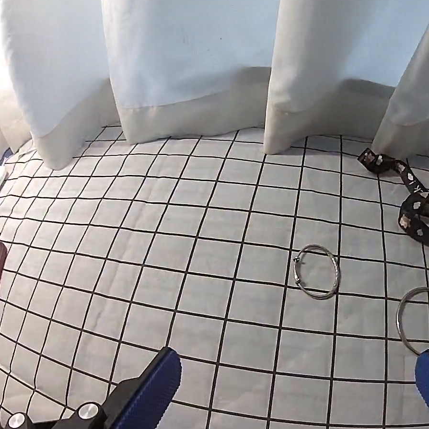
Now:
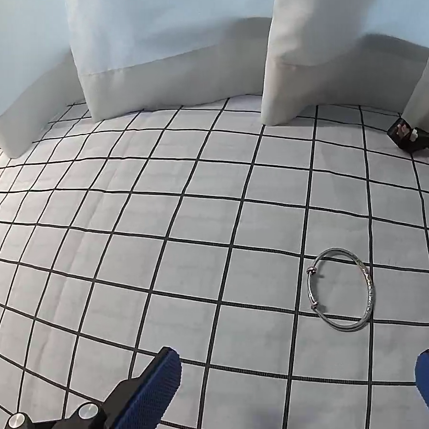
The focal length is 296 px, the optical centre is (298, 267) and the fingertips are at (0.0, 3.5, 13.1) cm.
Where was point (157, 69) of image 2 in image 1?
[183, 108]
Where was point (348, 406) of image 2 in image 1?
[319, 349]
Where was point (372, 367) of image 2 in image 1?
[336, 324]
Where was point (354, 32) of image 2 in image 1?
[335, 78]
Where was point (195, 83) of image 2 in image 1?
[212, 119]
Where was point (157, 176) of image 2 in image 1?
[187, 192]
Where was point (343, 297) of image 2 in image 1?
[318, 277]
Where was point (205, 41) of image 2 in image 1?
[220, 86]
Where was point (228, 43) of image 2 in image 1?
[238, 87]
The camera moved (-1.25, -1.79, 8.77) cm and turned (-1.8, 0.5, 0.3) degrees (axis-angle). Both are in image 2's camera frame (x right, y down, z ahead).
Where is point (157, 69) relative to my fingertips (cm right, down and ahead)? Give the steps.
Match in image 1: (183, 108)
Lens distortion: too large to triangulate
Depth ≈ 20.5 cm
Right of the camera ≈ -13.1 cm
Down from the camera ≈ -18.3 cm
Offset = (right, down, depth) - fingertips = (-13.1, -18.3, 20.5) - (0.0, 3.5, 13.1) = (-13.1, -21.8, 7.4) cm
Between the fingers? no
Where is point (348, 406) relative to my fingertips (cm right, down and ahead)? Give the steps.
Match in image 1: (319, 349)
Lens distortion: too large to triangulate
Depth ≈ 15.0 cm
Right of the camera ≈ 2.8 cm
Down from the camera ≈ 7.7 cm
Offset = (right, down, depth) - fingertips = (2.8, 7.7, 15.0) - (0.0, 3.5, 13.1) = (2.8, 4.2, 1.9) cm
Between the fingers? no
